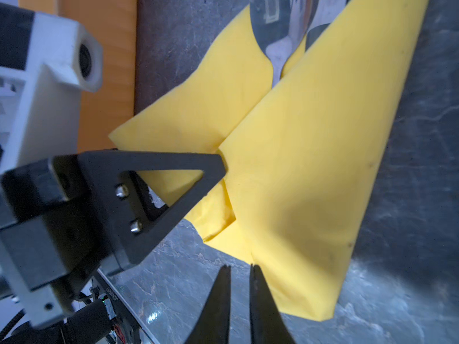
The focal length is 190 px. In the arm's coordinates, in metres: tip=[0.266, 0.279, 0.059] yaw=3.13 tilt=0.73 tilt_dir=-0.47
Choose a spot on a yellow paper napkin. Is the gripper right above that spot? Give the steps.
Yellow paper napkin: at (298, 138)
Spot straight below the gripper: (267, 246)
Error right in the image ≈ 0.013 m
Error up in the image ≈ 0.062 m
Image right, in the arm's axes = (cos(yaw), sin(yaw)) = (cos(3.13), sin(3.13)) = (-1.000, 0.012)
Image up, in the arm's axes = (-sin(yaw), cos(yaw)) = (-0.012, -1.000)
Move = error right * image right + error up * image up = 0.013 * (-1.000, 0.012) + 0.062 * (-0.012, -1.000) = (-0.014, -0.062) m
Goal = tip + move = (0.266, 0.279) + (-0.014, -0.062) = (0.252, 0.217) m
Distance to move = sqrt((-0.014)^2 + (-0.062)^2) = 0.064 m
Lined up (within 0.02 m)? 0.064 >= 0.02, so no
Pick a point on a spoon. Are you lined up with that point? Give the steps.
Spoon: at (280, 18)
Spot straight below the gripper: (267, 246)
Error right in the image ≈ -0.003 m
Error up in the image ≈ 0.124 m
Image right, in the arm's axes = (cos(yaw), sin(yaw)) = (cos(3.13), sin(3.13)) = (-1.000, 0.012)
Image up, in the arm's axes = (-sin(yaw), cos(yaw)) = (-0.012, -1.000)
Move = error right * image right + error up * image up = -0.003 * (-1.000, 0.012) + 0.124 * (-0.012, -1.000) = (0.002, -0.124) m
Goal = tip + move = (0.266, 0.279) + (0.002, -0.124) = (0.268, 0.155) m
Distance to move = sqrt(0.002^2 + (-0.124)^2) = 0.124 m
Lined up (within 0.02 m)? 0.124 >= 0.02, so no
